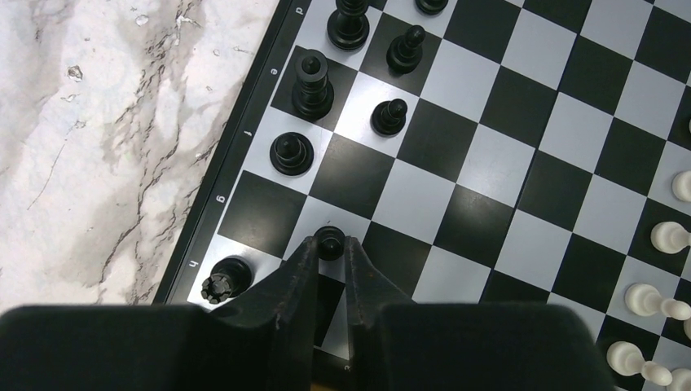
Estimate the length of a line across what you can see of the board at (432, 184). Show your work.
Physical span ≈ 23.2 cm
Opposite edges: (202, 184), (670, 184)
Apparent span = 670 − 202 = 468 px
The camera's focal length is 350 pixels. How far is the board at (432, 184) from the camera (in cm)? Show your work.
Distance = focal length × physical span ÷ apparent span = 350 × 23.2 ÷ 468 = 17.4 cm
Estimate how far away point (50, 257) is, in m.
0.168
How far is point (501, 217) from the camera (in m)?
0.171
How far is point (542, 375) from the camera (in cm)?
3.0
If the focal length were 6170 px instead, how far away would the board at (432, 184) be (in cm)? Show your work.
Distance = focal length × physical span ÷ apparent span = 6170 × 23.2 ÷ 468 = 305.9 cm
